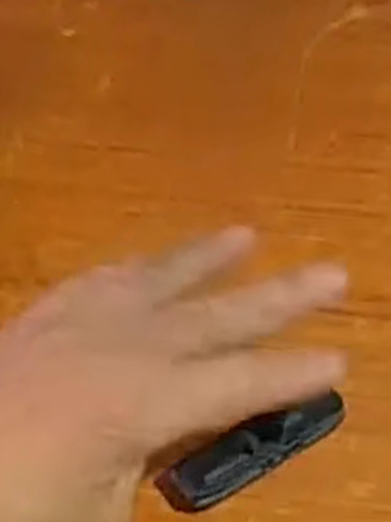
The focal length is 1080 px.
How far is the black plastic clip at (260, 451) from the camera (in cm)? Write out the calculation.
Edge pixels: (166, 501), (339, 394)
Physical span ≈ 7.5 cm
Apparent span = √((339 − 166)² + (501 − 394)²) = 203 px
Depth = focal length × physical span ÷ apparent span = 1080 × 7.5 ÷ 203 = 39.9 cm
